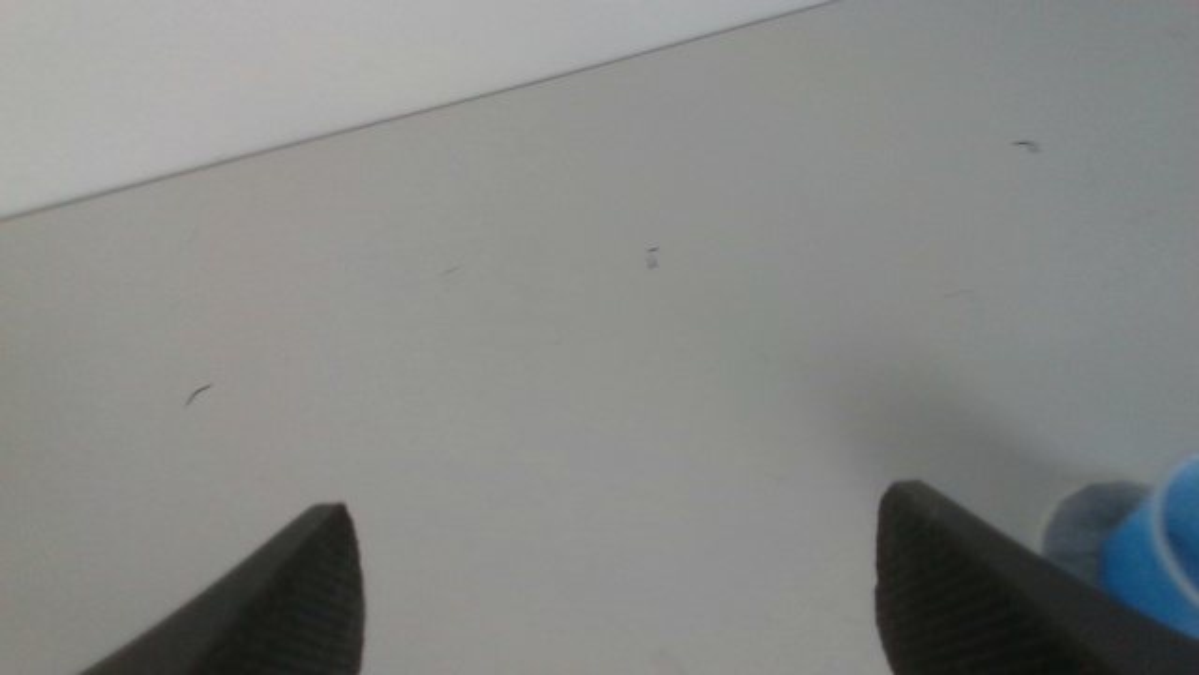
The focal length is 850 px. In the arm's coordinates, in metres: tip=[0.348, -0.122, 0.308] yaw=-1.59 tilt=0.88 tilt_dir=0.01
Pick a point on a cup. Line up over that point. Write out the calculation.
Cup: at (1164, 559)
Where the gripper would land: below the picture
Gap right in the picture ≈ 0.198 m
Gap up in the picture ≈ 0.042 m
Picture right, in the arm's axes = (cos(yaw), sin(yaw)) = (cos(-1.59), sin(-1.59)) = (-0.019, -1.000)
Picture up, in the arm's axes = (-sin(yaw), cos(yaw)) = (1.000, -0.019)
Move = gap right × picture right + gap up × picture up = 0.198 × (-0.019, -1.000) + 0.042 × (1.000, -0.019) = (0.038, -0.199) m
Target = tip + move = (0.348, -0.122) + (0.038, -0.199) = (0.386, -0.321) m
Distance to move = √(0.038² + (-0.199)²) = 0.203 m
Already lined up (within 0.02 m)? 0.203 ≥ 0.02, so no
